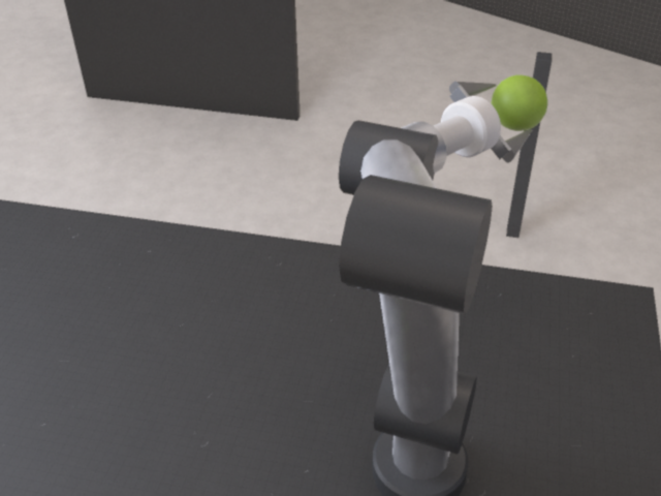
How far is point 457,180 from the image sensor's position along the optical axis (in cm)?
281.0

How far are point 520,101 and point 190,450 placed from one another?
2.160 ft

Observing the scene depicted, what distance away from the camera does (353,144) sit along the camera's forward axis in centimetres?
93.9

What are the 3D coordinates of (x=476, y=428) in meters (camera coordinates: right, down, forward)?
(0.200, 0.247, 1.070)

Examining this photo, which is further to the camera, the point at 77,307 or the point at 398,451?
the point at 77,307

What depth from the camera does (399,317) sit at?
0.677 m

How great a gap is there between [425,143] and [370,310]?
1.292 feet

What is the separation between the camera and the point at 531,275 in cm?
130.3

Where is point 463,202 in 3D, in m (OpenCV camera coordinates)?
(0.102, -0.035, 0.598)

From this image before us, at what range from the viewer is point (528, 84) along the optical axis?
1107 millimetres

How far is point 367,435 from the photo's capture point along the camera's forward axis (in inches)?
41.88

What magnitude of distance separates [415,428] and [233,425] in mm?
299

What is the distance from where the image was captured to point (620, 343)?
1.184 m

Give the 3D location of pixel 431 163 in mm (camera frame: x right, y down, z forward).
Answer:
(124, -104, 963)

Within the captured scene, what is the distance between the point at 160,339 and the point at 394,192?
69.6cm

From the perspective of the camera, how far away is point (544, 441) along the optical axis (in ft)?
3.448

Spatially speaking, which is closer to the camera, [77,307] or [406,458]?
[406,458]

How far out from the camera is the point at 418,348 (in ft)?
2.353

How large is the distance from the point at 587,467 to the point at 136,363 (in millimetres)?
651

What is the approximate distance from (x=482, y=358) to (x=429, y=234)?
62.7cm
